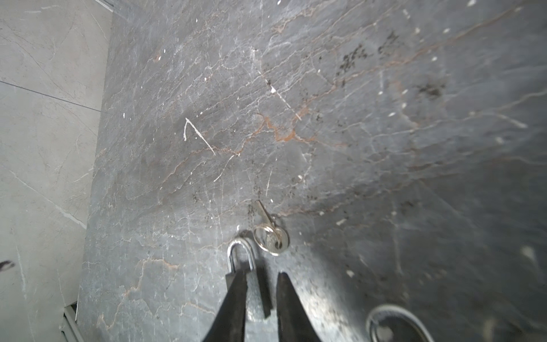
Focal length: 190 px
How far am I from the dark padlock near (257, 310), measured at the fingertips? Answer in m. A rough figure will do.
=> About 0.06 metres.
